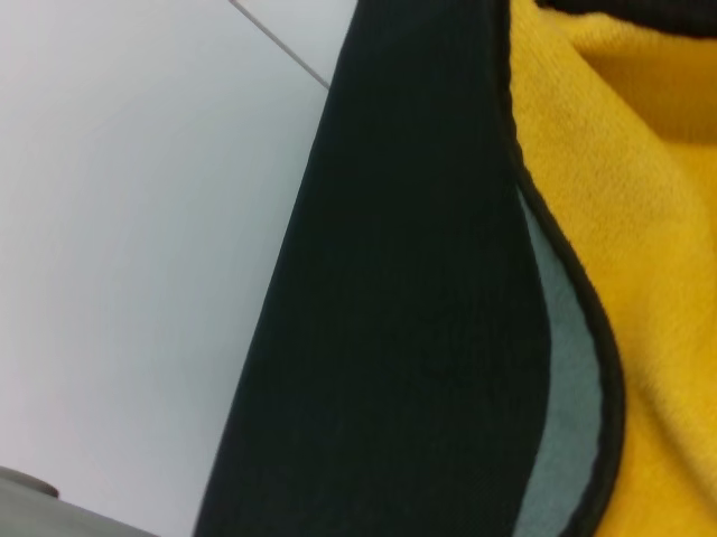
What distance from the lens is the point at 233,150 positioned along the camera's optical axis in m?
0.433

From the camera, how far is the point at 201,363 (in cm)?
38.3

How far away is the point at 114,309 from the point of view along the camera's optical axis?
0.358 m

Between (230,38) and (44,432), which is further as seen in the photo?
(230,38)

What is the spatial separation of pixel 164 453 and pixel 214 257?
11.4 cm

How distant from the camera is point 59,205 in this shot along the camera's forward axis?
35.2cm

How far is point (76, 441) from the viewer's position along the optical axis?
1.090ft

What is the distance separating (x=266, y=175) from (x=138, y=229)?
0.332ft

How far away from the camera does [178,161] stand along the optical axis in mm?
404

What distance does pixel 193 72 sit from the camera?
0.424 m

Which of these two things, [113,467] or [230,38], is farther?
[230,38]

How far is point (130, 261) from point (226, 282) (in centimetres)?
5.9

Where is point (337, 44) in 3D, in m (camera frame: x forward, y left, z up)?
(0.516, 0.010, 0.172)

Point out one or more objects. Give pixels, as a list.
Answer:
- tablecloth (402, 280)

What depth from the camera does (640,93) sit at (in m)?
0.299

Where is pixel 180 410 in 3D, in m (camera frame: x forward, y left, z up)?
(0.370, 0.092, -0.075)

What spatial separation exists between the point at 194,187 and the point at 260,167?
0.176 ft
